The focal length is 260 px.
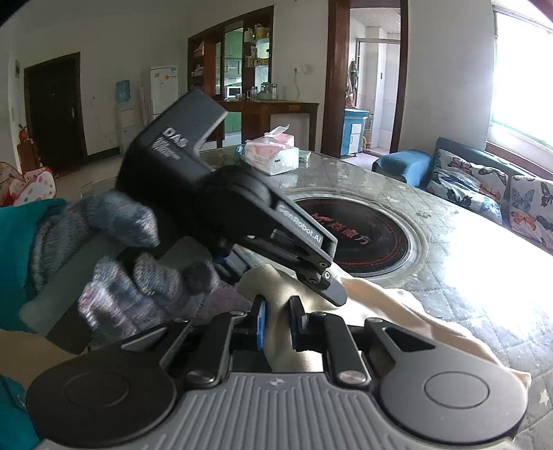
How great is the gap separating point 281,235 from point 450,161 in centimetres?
195.0

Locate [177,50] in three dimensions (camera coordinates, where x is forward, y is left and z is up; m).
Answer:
(3.349, 1.749, 3.333)

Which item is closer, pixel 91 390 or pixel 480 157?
pixel 91 390

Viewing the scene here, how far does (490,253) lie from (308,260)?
409 millimetres

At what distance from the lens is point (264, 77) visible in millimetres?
2824

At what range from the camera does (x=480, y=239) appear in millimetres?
389

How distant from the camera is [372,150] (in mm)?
4004

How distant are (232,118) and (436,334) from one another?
3814 millimetres

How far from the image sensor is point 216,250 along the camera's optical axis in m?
0.160

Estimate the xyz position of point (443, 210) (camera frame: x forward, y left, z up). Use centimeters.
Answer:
(48.6, -37.4, 6.5)

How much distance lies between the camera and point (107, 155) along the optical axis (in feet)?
11.403

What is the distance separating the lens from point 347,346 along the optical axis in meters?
0.071

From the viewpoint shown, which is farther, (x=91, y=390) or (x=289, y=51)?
(x=289, y=51)

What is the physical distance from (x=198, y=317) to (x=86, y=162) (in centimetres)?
451.6

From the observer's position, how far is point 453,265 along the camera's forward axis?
319 mm

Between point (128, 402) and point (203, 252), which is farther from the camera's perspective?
point (203, 252)

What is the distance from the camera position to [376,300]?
23.4 cm
